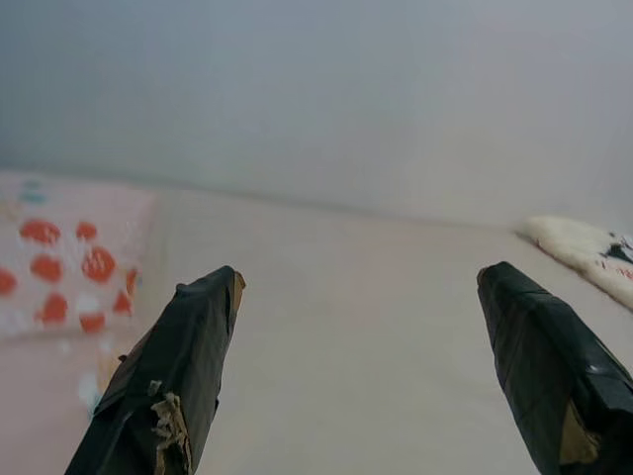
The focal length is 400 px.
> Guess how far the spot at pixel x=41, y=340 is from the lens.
approximately 0.287 meters
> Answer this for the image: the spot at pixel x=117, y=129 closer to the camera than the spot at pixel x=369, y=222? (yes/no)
yes
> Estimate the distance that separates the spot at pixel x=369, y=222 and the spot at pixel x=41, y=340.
approximately 0.744 meters
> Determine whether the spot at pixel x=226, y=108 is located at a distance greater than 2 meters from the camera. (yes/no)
no
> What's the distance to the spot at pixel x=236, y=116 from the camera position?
approximately 0.846 meters
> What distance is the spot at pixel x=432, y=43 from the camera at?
approximately 0.861 meters
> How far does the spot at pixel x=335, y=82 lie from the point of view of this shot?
approximately 0.857 meters
